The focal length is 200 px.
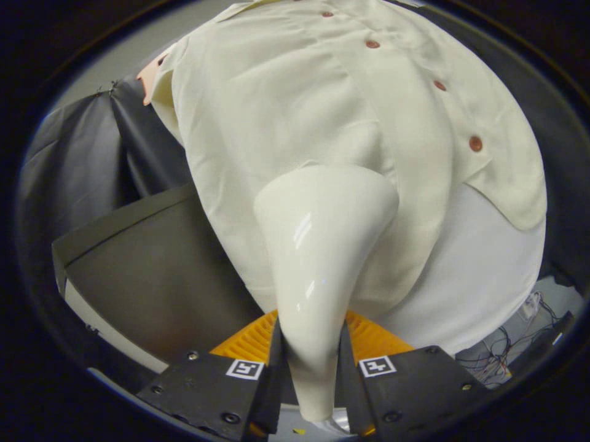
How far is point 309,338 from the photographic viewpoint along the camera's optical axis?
0.291ft

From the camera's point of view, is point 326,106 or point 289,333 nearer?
point 289,333

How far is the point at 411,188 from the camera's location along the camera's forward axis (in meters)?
0.14

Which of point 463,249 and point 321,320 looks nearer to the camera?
point 321,320

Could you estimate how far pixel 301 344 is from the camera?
89 mm

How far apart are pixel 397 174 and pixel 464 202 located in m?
0.08

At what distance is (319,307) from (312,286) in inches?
0.53

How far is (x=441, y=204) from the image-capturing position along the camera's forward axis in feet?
0.44

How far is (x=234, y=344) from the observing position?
0.273 feet

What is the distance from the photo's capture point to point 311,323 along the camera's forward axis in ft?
0.30

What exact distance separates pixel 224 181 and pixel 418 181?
0.556 ft

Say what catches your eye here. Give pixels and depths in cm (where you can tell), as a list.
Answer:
- dark grey table (156, 270)
- white underlayer (482, 270): 13.3 cm
- cream button-front shirt (297, 104)
- glossy white garment steamer (319, 245)

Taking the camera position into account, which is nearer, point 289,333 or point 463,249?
point 289,333

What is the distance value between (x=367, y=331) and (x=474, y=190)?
0.17 meters

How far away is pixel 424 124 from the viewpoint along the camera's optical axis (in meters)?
0.12

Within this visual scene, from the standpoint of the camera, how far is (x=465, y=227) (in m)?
0.14

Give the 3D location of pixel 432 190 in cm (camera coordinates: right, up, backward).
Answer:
(11.2, 3.0, -13.5)

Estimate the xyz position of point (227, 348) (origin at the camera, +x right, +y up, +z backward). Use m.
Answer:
(-0.036, -0.073, -0.078)
